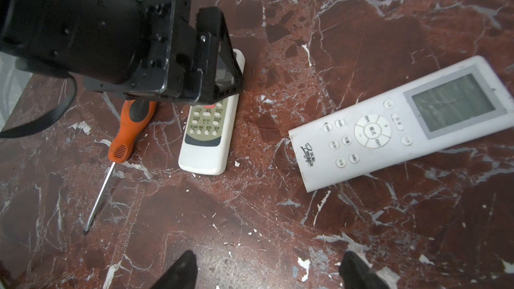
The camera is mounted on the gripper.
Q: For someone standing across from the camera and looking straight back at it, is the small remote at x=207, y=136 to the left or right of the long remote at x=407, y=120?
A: right
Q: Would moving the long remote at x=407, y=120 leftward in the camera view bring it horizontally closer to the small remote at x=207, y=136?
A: yes
